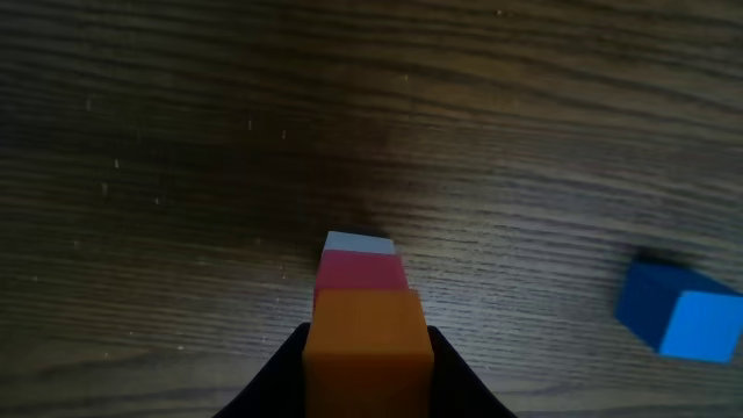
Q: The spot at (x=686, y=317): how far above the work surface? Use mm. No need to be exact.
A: 26 mm.
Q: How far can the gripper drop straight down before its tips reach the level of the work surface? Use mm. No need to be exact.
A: 59 mm.
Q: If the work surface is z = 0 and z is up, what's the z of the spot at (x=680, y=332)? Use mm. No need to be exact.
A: 26 mm.
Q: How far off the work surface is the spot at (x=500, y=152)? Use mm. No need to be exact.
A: 0 mm.
